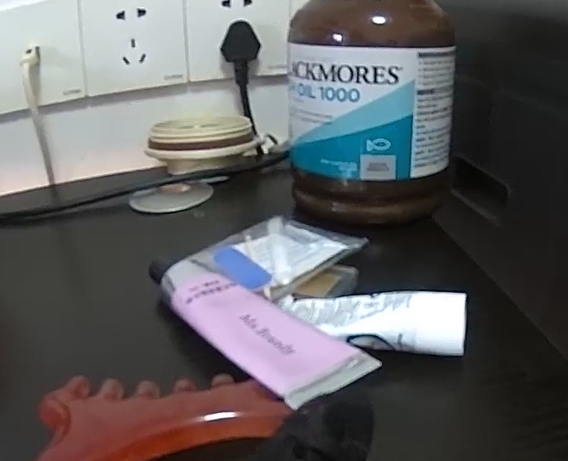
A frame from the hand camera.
**Along the viewing direction, how far away is the white tube at pixel (403, 319)?
A) 100.6 centimeters
B) 46.6 centimeters
C) 21.6 centimeters
D) 10.0 centimeters**
C

**How far away does the red comb at pixel (157, 438) sit from the point where this was shot?
A) 17.5 centimeters
B) 10.8 centimeters
C) 6.6 centimeters
D) 4.1 centimeters**
A

**Now determine: the point at (484, 73) or the pink tube at pixel (260, 338), which is farther from the camera?
A) the point at (484, 73)
B) the pink tube at pixel (260, 338)**
A

**Which of the brown supplement bottle at pixel (371, 86) and the point at (203, 122) is the camera farther from?
A) the point at (203, 122)
B) the brown supplement bottle at pixel (371, 86)**
A

**Of the point at (554, 256) and the point at (112, 455), which lies nearer to the camera?
A) the point at (554, 256)
B) the point at (112, 455)**
B

**Now find how far the pink tube at pixel (260, 338) is from the point at (332, 2).
A) 3.1 centimeters
B) 19.9 centimeters
C) 5.8 centimeters
D) 10.8 centimeters**
B

**What depth does the camera see the point at (332, 2) at?
A) 31.3 centimeters
B) 15.0 centimeters**
A

